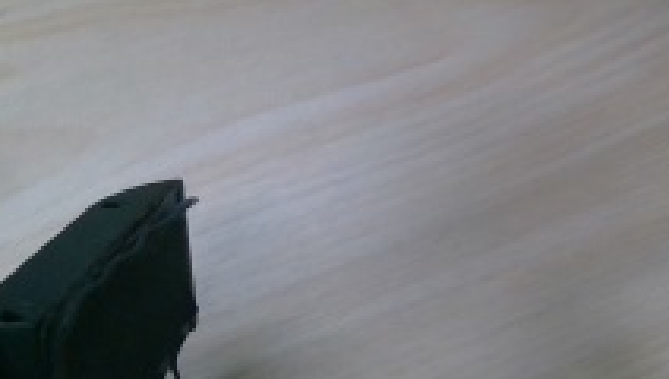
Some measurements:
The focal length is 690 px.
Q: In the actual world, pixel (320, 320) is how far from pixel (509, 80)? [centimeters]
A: roughly 6 cm
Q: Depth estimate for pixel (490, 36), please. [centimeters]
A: roughly 15 cm
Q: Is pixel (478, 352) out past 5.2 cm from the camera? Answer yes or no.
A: yes
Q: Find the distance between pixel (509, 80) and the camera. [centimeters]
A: roughly 14 cm
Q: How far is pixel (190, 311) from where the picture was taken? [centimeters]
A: roughly 9 cm
